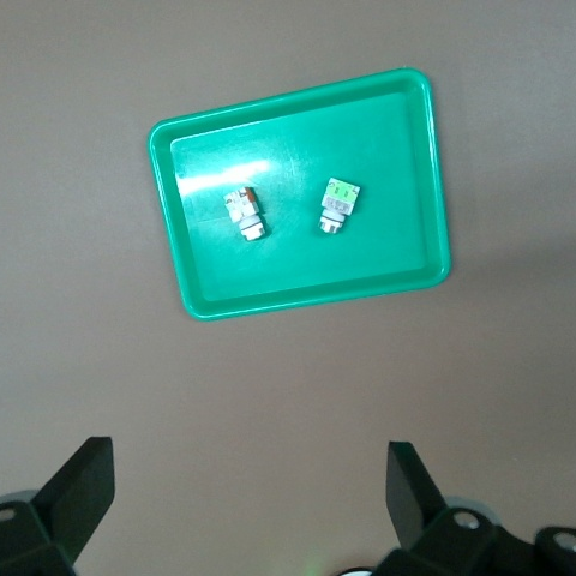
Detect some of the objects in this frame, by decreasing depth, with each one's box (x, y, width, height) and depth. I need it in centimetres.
green plastic tray: [148, 68, 302, 251], 55.6 cm
small white connector: [224, 187, 41, 54], 55.5 cm
small white connector: [319, 178, 41, 56], 54.8 cm

